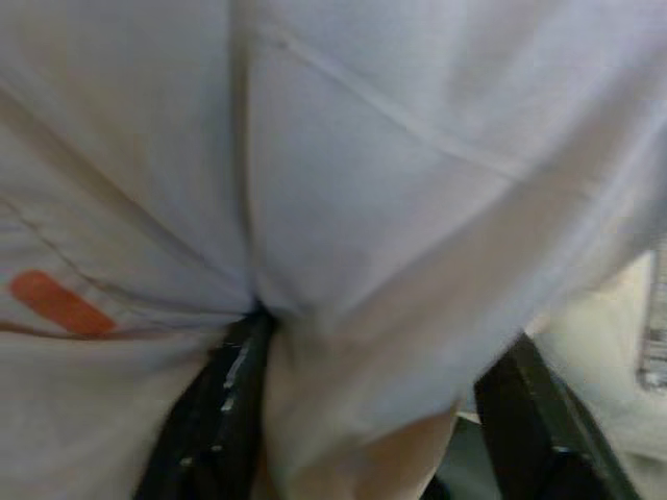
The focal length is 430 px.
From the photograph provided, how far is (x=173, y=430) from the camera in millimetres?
70

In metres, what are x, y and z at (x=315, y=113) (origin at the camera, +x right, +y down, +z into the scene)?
(-0.004, -0.022, 0.068)

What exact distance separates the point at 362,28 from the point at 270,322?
0.191 ft

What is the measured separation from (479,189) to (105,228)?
72 mm

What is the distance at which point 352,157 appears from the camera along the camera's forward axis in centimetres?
7.0

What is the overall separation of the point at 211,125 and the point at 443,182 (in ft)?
0.135

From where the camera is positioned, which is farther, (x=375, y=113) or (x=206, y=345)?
(x=206, y=345)

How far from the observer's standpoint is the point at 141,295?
0.289 ft

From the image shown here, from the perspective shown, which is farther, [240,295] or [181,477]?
[240,295]

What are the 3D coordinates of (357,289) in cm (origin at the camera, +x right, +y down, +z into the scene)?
(0.4, 0.7, 8.1)

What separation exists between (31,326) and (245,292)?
0.139 ft

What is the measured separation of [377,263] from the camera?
0.254 ft

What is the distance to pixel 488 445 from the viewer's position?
0.254 ft

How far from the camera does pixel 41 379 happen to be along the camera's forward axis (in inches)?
3.29

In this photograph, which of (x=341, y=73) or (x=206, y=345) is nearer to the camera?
(x=341, y=73)

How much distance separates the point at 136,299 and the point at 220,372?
0.085 feet

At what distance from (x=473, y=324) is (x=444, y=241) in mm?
15

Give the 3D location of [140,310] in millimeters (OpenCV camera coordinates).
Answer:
(-42, 13, 90)

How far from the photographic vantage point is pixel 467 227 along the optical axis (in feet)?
0.246

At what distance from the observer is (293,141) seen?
6.9 cm

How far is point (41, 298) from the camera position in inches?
3.31
